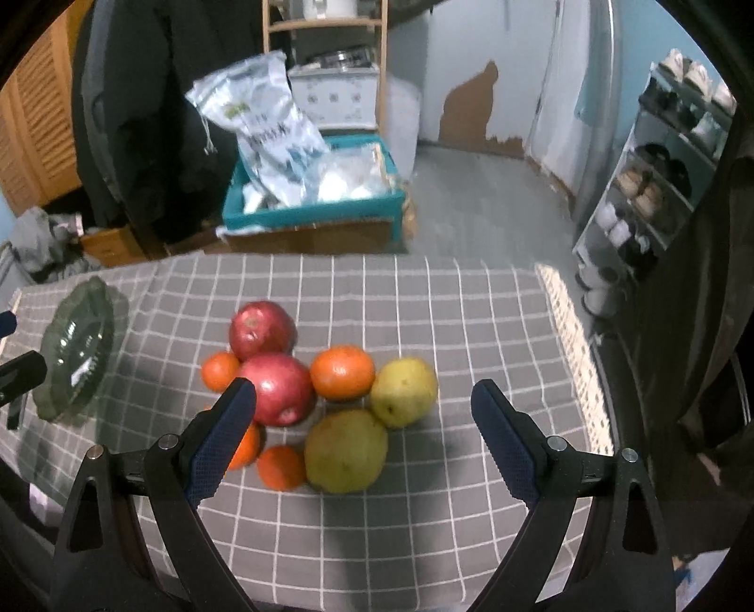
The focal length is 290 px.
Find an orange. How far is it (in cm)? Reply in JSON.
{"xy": [341, 373], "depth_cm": 25.5}
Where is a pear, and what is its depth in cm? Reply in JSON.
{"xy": [404, 390], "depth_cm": 23.9}
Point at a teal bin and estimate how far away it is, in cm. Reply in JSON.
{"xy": [389, 207], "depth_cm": 52.3}
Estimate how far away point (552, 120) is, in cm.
113.1
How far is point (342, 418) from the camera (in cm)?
22.8
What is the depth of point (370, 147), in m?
0.452
